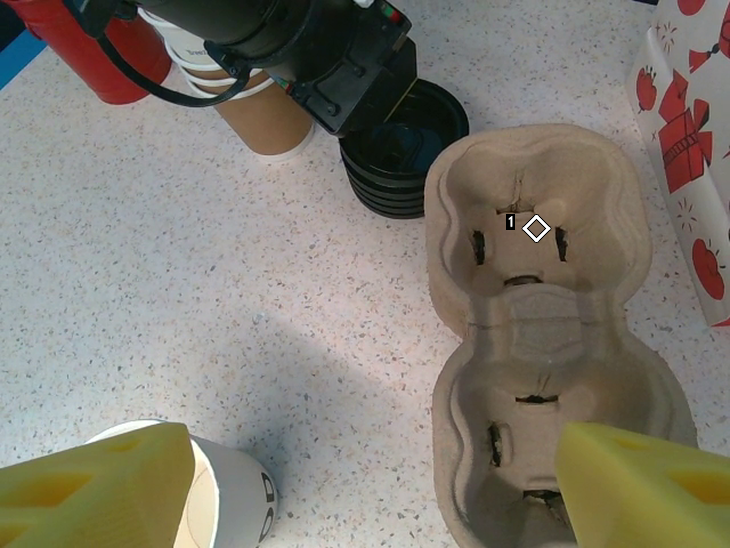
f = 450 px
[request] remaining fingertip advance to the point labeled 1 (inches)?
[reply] 7.0
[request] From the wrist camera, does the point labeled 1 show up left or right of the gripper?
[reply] right
